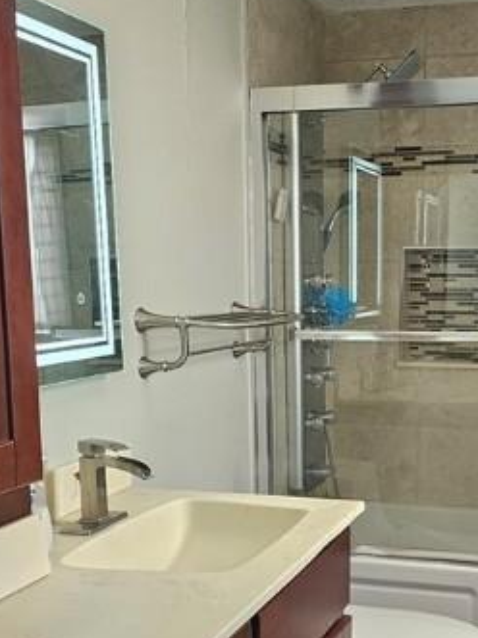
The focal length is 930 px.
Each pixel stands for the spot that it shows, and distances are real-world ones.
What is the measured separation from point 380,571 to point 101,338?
4.40ft

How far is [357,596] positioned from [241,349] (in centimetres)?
89

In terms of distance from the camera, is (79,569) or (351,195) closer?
(79,569)

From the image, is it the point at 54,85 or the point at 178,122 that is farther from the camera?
the point at 178,122

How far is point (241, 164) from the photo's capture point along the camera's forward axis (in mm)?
3019

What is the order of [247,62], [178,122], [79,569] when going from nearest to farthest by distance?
[79,569] → [178,122] → [247,62]

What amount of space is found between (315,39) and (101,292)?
6.27ft

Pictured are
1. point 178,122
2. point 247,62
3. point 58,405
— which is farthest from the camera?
point 247,62

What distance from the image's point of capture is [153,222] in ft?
7.96

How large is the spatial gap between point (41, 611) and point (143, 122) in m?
1.36

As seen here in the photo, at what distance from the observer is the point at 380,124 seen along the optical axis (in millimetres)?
3226

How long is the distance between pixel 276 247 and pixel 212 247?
0.42 m

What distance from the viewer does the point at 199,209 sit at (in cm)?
270

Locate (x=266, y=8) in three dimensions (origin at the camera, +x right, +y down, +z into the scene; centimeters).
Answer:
(10, -100, 319)

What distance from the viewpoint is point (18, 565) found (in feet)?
4.92

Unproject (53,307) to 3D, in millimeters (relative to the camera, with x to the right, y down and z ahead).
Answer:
(-378, -18, 1978)

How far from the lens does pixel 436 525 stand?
10.2 ft

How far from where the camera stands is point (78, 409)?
2064mm

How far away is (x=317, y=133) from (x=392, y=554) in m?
1.43

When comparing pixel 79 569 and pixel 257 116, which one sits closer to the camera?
pixel 79 569

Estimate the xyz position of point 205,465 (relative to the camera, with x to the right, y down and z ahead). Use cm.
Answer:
(-10, 43, 272)

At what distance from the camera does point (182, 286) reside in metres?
2.59

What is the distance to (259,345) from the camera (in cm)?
298
